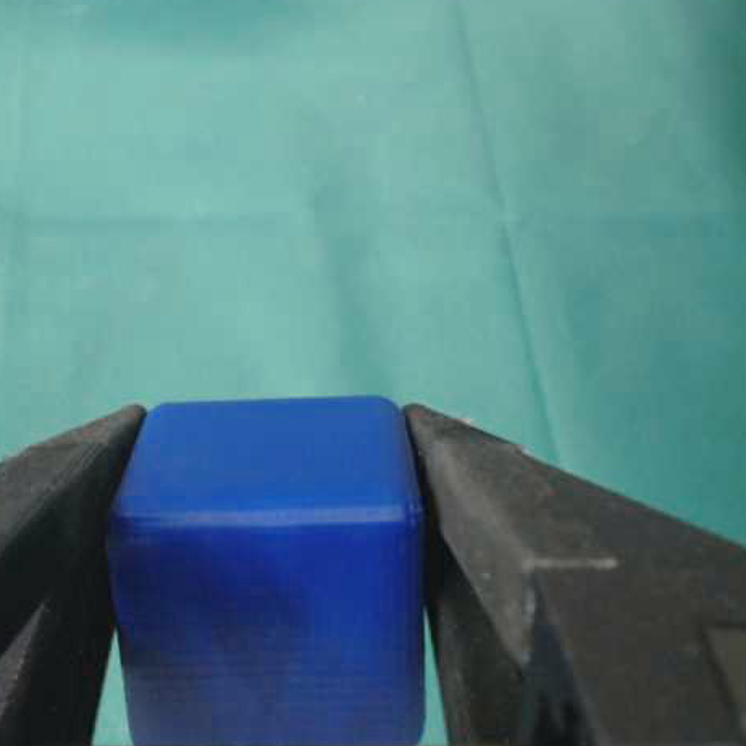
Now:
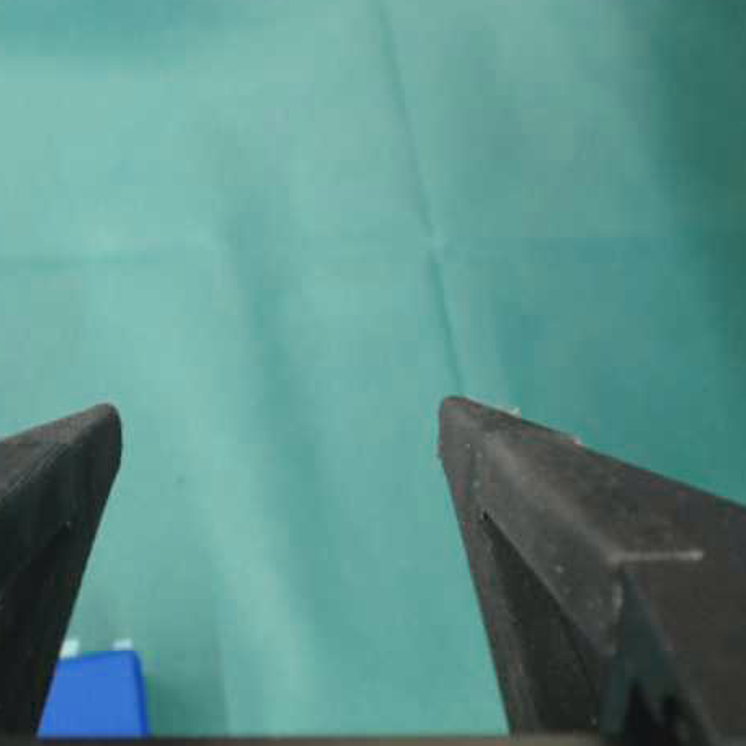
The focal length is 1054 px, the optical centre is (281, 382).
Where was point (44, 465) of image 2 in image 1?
on the gripper
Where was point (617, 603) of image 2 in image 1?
on the gripper
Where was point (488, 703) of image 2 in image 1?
hidden
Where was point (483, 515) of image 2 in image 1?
on the gripper
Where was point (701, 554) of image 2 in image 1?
on the gripper
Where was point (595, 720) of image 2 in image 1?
on the gripper
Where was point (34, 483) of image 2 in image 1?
on the gripper
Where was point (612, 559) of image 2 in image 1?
on the gripper
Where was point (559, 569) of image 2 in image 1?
on the gripper
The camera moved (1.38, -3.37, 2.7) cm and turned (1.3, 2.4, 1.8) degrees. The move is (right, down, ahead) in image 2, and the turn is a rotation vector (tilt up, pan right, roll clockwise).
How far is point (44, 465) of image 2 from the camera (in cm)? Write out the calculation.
In image 1: it moves with the camera, so can't triangulate
Depth ≈ 12.4 cm
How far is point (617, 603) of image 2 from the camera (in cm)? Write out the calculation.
In image 1: it moves with the camera, so can't triangulate
Depth ≈ 9.3 cm
